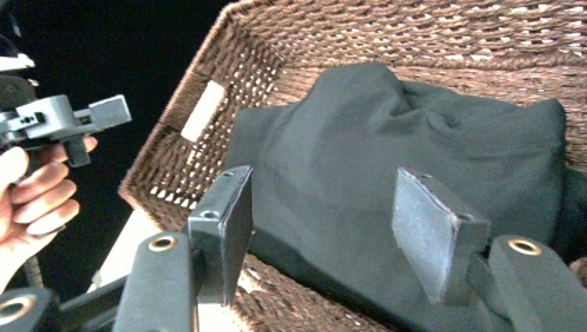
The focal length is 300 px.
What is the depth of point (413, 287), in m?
0.183
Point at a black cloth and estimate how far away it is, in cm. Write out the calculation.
Location: (327, 145)
Opposite edges: (367, 307), (414, 84)
Apparent span = sqrt((414 - 367)^2 + (307 - 84)^2) = 228 px
Physical span ≈ 17.5 cm
Distance = focal length * physical span / apparent span = 300 * 17.5 / 228 = 23.0 cm
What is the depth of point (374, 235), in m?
0.208
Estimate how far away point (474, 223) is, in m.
0.067
